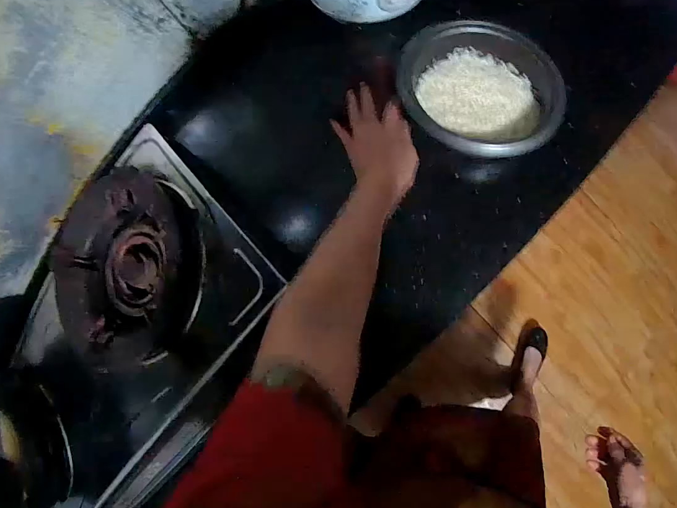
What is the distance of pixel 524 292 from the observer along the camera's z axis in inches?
44.01

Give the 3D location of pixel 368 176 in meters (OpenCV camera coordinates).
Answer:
(0.033, -0.088, 0.427)

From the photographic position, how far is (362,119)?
473mm

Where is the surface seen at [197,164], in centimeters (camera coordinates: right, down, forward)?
(-21.5, -13.9, 54.8)

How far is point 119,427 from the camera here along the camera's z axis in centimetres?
40.7

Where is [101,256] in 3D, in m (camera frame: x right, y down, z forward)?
(-0.320, -0.005, 0.446)

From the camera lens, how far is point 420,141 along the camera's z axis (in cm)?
47.2

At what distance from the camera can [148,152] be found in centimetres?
44.7

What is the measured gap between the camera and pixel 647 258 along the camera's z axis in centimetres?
104.2

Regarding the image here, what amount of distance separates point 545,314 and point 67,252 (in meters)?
1.26

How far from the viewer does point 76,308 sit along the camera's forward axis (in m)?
0.43

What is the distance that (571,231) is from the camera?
1118 millimetres

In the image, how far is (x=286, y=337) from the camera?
275mm
